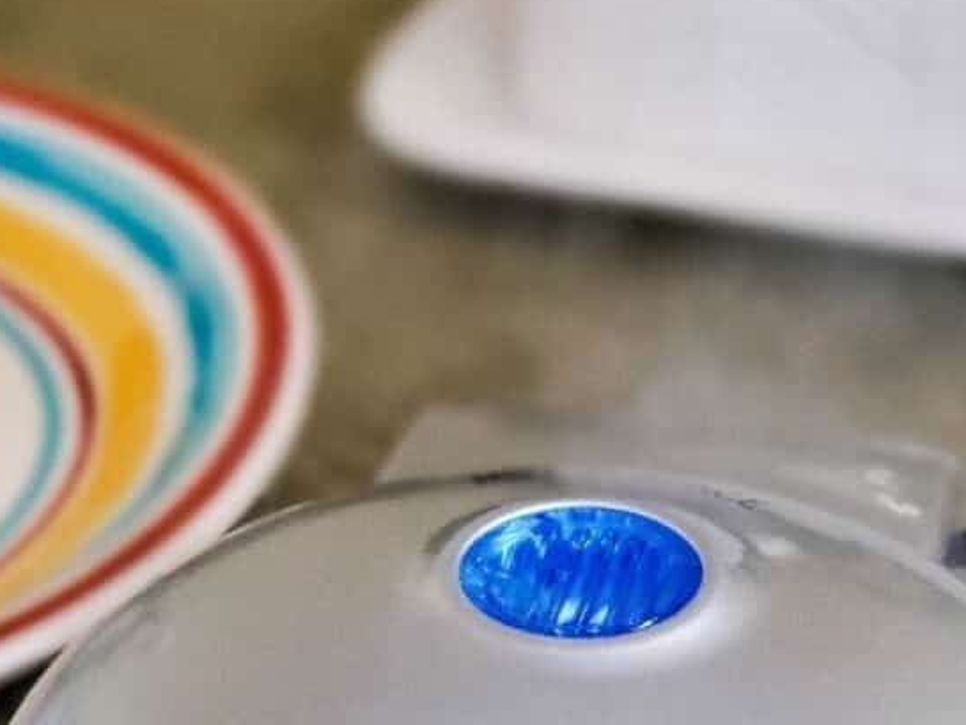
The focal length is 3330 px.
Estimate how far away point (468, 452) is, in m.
0.467
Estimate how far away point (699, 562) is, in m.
0.376
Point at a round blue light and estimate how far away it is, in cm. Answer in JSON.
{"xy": [580, 571], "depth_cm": 37.7}
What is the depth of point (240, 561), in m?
0.387
